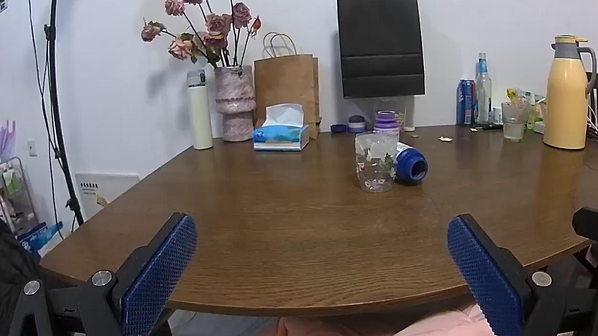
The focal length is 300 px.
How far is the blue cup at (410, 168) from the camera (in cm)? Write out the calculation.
Actual span: about 6.8 cm
Opposite edges: (407, 185), (414, 147)
Span in the image = sqrt((414 - 407)^2 + (185 - 147)^2) = 39 px
Depth = focal length * actual span / span in the image = 300 * 6.8 / 39 = 52.3 cm
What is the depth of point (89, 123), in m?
1.000
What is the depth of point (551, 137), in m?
0.643
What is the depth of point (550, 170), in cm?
49.4
